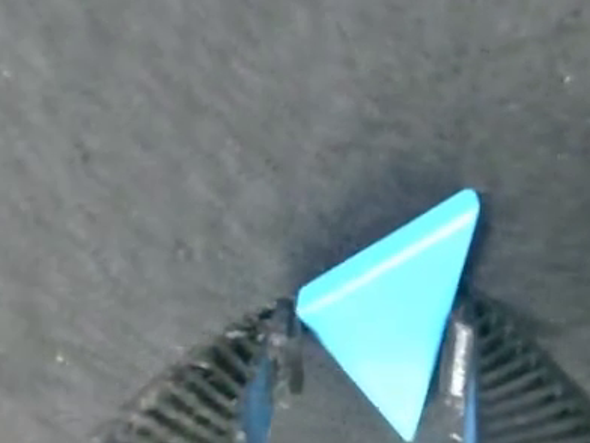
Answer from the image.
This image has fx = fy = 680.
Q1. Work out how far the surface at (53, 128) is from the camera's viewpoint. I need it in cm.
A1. 11.0

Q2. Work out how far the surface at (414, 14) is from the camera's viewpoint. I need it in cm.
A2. 9.6

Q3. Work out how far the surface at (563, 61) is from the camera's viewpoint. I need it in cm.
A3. 9.6

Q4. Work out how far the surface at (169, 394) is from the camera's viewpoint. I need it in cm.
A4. 10.1

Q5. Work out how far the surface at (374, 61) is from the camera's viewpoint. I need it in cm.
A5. 9.9

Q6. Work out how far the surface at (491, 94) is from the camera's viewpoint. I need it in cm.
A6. 9.9

